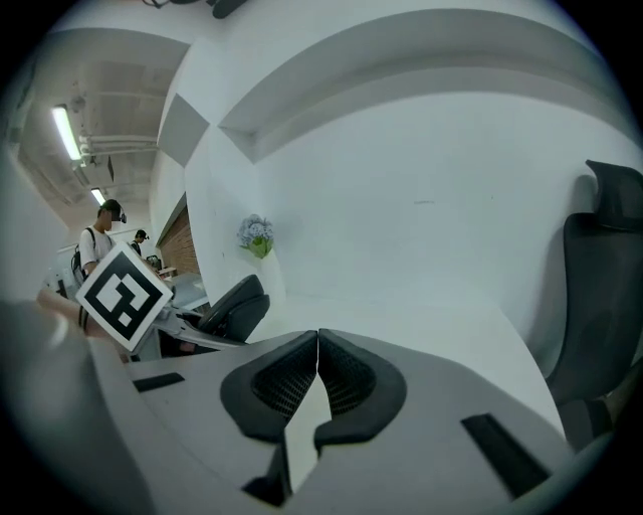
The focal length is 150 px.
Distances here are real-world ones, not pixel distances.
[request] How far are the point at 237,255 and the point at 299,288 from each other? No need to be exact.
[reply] 27 centimetres
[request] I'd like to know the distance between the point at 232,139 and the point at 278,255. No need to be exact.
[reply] 52 centimetres
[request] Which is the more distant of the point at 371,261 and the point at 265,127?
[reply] the point at 265,127
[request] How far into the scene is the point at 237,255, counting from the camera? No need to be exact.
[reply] 52 centimetres
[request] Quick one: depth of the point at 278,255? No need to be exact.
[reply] 61 centimetres
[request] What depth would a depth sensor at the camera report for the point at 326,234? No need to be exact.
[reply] 48 centimetres
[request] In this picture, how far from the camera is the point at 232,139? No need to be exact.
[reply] 47 centimetres
